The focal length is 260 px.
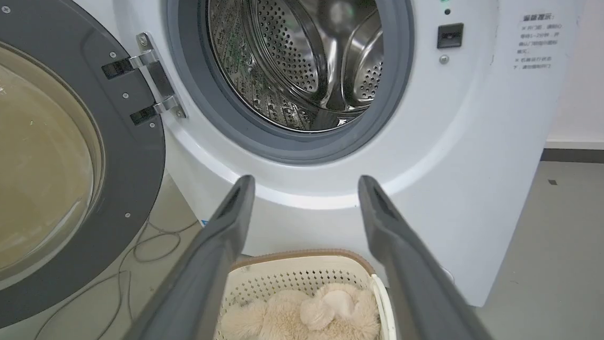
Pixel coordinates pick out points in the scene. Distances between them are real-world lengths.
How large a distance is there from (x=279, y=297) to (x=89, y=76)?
1.447ft

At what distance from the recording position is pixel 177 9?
33.6 centimetres

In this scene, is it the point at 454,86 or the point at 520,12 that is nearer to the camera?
the point at 520,12

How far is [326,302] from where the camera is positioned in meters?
0.417

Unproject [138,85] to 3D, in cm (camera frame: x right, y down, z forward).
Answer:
(-24.6, -12.7, 38.3)

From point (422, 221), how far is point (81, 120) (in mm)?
489

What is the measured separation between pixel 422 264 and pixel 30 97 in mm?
422

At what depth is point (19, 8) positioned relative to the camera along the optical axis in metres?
0.267

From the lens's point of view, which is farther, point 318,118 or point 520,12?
point 318,118

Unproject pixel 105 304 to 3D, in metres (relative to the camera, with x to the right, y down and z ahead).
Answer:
(-0.517, 0.354, 0.662)

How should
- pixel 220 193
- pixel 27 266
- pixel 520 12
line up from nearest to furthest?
pixel 520 12, pixel 27 266, pixel 220 193

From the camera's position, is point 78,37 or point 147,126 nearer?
point 78,37

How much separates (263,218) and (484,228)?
0.370 metres

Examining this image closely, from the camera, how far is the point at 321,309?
39.7 centimetres

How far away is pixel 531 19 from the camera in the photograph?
0.204 metres

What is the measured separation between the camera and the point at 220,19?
598 mm

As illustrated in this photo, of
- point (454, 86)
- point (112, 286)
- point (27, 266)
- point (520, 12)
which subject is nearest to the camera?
point (520, 12)

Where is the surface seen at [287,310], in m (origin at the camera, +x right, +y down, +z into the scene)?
(-0.024, 0.230, 0.425)

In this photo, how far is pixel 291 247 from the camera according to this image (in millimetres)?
545

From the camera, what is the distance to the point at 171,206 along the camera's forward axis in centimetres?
97.3

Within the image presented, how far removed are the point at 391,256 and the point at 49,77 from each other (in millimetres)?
425

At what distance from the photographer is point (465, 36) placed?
24.3cm

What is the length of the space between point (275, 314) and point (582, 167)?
90.3 centimetres
